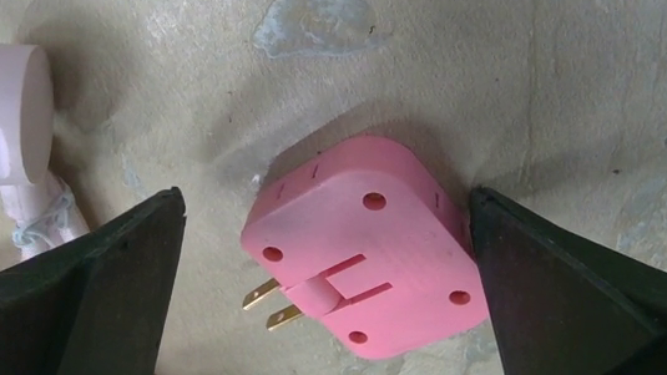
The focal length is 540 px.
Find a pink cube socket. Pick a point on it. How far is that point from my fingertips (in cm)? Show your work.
Where the fingertips would meet: pixel (327, 214), depth: about 14.8 cm
Pink cube socket: pixel (355, 229), depth: about 13.7 cm
Forward = object depth - fingertip depth = 13.7 - 14.8 = -1.1 cm
Right of the fingertips: about 0.7 cm
Down from the fingertips: about 0.2 cm
Straight-line distance = sqrt(forward^2 + right^2 + down^2) = sqrt((-1.1)^2 + 0.7^2 + 0.2^2) = 1.3 cm
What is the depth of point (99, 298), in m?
0.097
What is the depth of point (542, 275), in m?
0.102
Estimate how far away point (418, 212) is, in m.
0.132
